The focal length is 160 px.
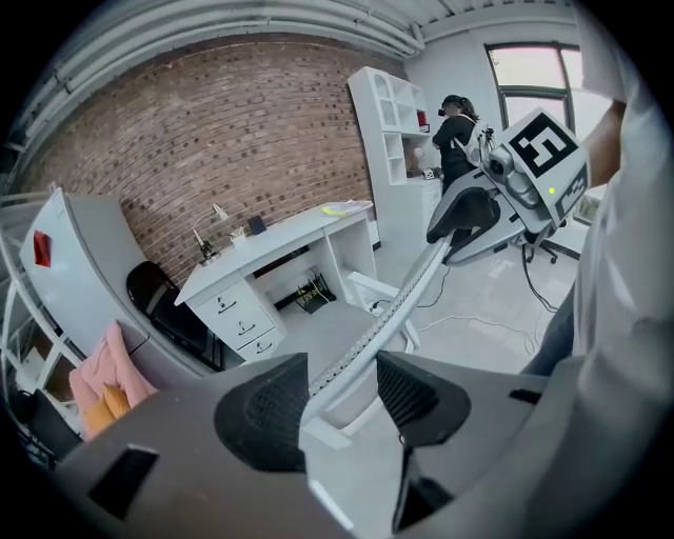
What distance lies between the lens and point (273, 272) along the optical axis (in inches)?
48.77

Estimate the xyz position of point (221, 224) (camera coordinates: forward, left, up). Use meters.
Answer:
(1.007, 0.885, 0.352)

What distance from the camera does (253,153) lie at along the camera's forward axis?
36.90 inches

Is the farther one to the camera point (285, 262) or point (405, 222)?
point (405, 222)

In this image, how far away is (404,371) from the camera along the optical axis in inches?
3.04

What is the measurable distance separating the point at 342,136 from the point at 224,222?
1.31m

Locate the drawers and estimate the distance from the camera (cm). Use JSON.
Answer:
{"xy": [244, 317], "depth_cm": 80.2}

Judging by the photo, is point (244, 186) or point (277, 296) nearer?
point (244, 186)

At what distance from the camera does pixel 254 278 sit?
112.9cm

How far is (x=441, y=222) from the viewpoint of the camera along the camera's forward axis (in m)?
0.17

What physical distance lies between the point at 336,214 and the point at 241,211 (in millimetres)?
773

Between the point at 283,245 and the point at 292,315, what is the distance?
2.722 ft

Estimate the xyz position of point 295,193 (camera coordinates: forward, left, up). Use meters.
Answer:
(1.237, 0.374, 0.664)

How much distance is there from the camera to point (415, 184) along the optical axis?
1180 millimetres

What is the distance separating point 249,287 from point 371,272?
3.004 feet

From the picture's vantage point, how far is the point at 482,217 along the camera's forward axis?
0.16 metres

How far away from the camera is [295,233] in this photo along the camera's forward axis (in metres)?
0.84

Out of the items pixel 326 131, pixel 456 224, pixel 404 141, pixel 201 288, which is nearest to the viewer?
pixel 456 224
